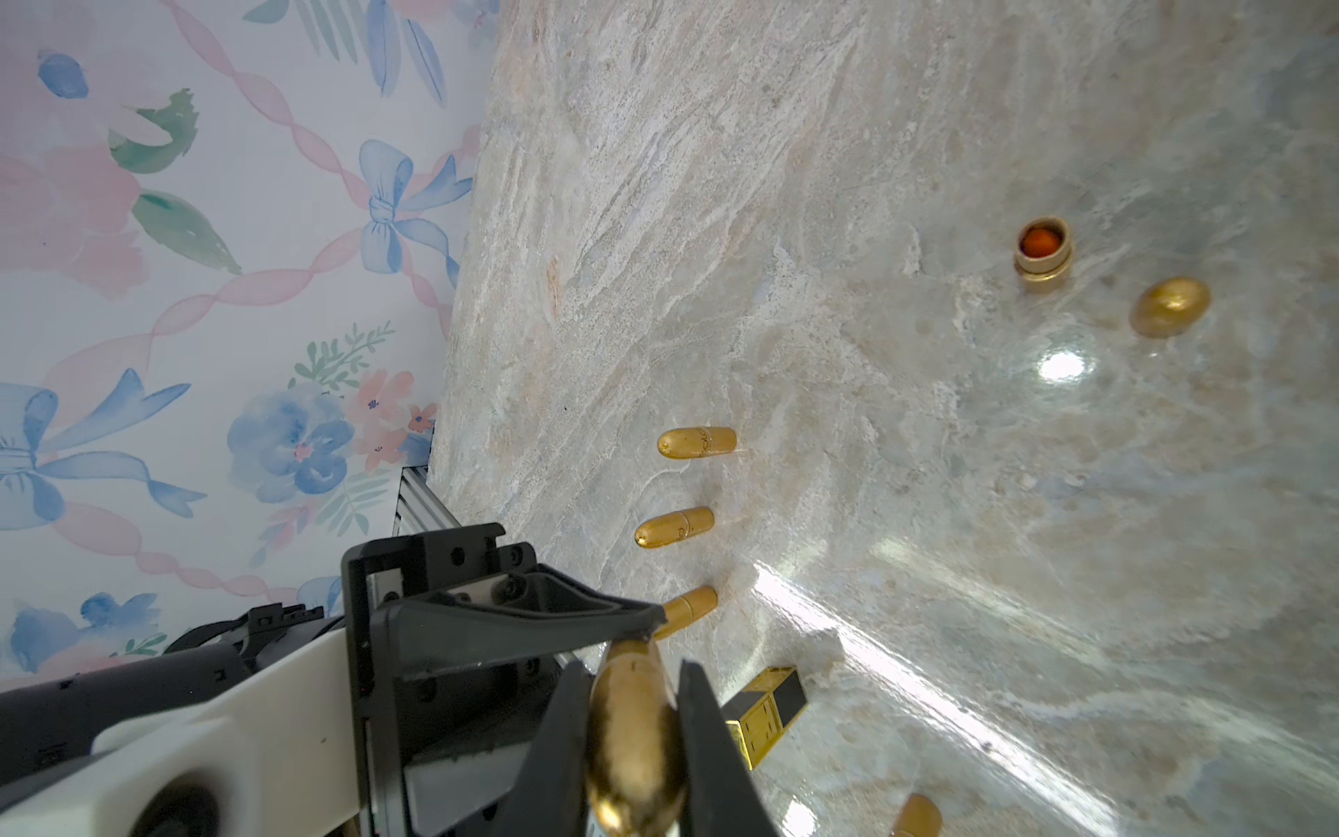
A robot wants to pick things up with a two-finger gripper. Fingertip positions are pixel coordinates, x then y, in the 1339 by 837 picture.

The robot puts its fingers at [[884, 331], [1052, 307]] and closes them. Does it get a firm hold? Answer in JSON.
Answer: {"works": false, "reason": "slips"}

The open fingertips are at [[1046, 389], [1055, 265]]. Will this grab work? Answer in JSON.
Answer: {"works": false, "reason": "finger_hits_object"}

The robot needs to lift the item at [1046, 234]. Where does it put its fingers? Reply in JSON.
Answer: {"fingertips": [[985, 275], [1107, 248]]}

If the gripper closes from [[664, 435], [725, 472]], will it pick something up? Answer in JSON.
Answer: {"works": true}

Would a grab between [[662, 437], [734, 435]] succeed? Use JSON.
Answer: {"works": true}

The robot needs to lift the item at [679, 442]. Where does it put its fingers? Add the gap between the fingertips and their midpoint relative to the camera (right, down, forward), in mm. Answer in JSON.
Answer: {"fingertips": [[669, 420], [725, 470]], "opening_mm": 52, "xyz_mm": [36, 15, 304]}

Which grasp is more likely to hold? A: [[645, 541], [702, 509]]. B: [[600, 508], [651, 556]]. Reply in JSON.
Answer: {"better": "A", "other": "misses"}

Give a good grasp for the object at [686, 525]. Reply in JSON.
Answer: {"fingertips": [[665, 497], [681, 558]]}

